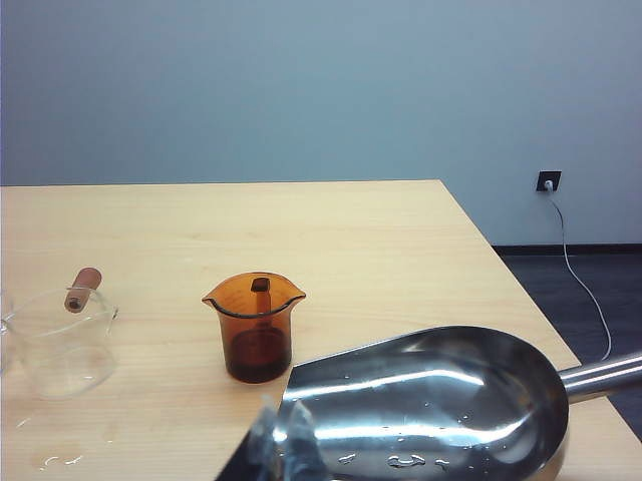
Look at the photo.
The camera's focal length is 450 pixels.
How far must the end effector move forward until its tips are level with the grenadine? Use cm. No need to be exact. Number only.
17
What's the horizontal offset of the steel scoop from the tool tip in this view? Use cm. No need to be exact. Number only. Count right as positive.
8
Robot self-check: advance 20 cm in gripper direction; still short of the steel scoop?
nope
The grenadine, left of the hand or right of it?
left
